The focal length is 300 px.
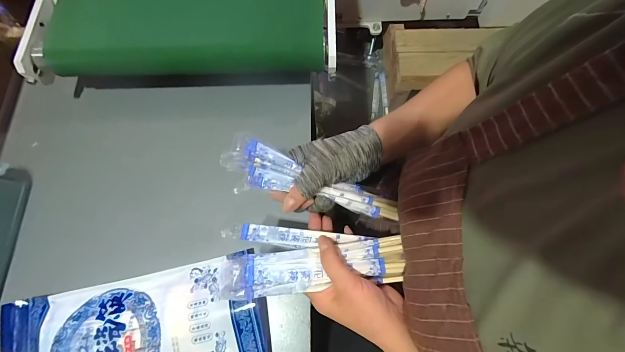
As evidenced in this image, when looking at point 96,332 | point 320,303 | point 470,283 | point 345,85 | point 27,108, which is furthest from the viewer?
point 345,85

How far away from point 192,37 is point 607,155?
0.772 meters

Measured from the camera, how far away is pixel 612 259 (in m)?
0.162

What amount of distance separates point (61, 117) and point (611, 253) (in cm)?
62.8

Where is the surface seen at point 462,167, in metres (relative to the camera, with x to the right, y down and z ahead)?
(0.123, -0.007, 0.244)

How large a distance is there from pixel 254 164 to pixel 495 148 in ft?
0.701

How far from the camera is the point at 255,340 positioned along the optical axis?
34.9cm

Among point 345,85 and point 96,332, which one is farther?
point 345,85

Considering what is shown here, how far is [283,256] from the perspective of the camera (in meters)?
0.310

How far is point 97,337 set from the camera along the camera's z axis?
0.347 m

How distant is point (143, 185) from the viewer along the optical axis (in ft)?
1.671

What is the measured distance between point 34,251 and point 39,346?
158 mm

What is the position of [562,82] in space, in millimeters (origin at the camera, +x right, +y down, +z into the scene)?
(160, -60, 192)

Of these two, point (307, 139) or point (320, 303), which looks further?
point (307, 139)

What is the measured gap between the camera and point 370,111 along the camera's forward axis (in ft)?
3.463

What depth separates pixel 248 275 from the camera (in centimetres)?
29.1

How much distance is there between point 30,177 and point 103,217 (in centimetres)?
11.3

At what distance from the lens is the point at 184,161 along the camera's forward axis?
1.682 ft

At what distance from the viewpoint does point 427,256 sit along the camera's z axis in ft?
0.835

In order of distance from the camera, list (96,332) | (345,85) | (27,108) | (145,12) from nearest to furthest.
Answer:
(96,332)
(27,108)
(145,12)
(345,85)

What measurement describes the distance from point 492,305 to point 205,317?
0.972 feet

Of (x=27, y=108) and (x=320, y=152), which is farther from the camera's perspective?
(x=27, y=108)

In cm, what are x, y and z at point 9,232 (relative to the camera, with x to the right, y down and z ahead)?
(-41.4, 7.7, 40.7)
